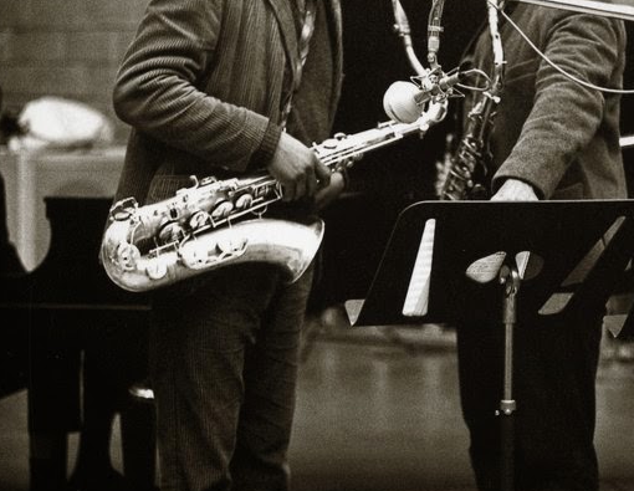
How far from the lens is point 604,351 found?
7.48 m

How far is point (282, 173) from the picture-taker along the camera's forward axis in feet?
10.5

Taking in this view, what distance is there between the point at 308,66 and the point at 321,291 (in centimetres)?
106

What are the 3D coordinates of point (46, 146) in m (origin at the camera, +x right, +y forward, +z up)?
(-0.95, 6.17, 0.35)

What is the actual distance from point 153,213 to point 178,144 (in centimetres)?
14

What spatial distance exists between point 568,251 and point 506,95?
765mm

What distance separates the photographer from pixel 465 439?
5.87 meters

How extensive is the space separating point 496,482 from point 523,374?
0.28m

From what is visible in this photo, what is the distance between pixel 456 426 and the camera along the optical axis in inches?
242

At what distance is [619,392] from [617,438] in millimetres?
941

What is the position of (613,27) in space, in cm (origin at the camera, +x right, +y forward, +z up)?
(61, 354, 45)

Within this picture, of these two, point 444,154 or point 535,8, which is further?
point 444,154

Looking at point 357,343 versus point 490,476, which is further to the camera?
point 357,343

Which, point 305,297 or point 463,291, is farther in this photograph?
point 305,297

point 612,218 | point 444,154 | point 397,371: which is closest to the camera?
point 612,218

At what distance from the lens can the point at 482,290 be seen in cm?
289

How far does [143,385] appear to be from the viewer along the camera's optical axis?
4.14 m

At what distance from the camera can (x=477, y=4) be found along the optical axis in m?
4.62

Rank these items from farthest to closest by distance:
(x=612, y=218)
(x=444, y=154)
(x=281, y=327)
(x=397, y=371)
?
(x=397, y=371) > (x=444, y=154) > (x=281, y=327) > (x=612, y=218)

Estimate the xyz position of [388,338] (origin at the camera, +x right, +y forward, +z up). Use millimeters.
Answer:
(332, 7983, -433)

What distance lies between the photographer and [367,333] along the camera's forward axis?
8045mm

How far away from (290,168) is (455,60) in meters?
1.38

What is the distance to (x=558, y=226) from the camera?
9.33 ft
